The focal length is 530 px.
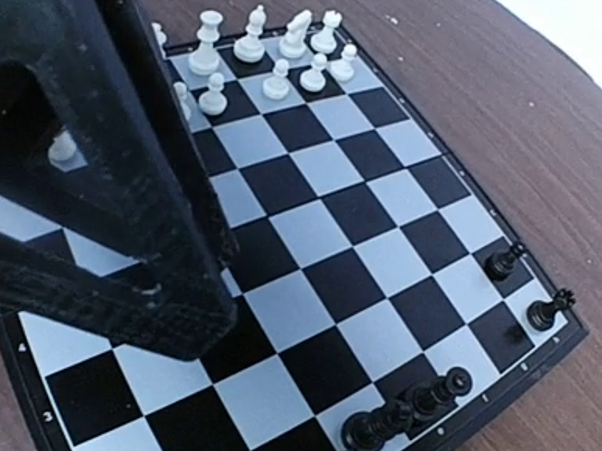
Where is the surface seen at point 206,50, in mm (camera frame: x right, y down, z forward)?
(-57, -104, 301)

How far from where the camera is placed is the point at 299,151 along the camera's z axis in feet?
0.958

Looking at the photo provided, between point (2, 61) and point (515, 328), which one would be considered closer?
point (2, 61)

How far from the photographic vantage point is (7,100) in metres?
0.076

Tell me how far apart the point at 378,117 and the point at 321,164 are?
62 mm

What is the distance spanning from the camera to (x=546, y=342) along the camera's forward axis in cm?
26.2

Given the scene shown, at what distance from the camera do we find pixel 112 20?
11.9 centimetres

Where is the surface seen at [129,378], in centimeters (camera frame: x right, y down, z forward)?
(-7.0, 6.2, 20.2)

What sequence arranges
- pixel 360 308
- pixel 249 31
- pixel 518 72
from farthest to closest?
pixel 518 72 > pixel 249 31 > pixel 360 308

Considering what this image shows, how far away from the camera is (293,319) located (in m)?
0.235

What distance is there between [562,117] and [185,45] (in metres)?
0.321

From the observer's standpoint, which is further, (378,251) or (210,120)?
(210,120)

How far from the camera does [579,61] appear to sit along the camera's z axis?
510 millimetres

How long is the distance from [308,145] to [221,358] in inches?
5.30

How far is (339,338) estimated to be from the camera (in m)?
0.235

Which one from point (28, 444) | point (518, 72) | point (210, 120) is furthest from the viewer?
point (518, 72)

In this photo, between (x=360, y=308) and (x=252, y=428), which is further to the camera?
(x=360, y=308)

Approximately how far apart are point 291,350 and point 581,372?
18.2cm

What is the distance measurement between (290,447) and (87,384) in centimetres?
8.6

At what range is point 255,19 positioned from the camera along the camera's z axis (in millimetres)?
305

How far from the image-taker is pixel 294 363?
22.4 centimetres

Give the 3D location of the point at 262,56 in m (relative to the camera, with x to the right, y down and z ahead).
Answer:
(-0.025, -0.108, 0.326)

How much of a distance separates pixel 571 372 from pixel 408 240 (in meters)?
0.129
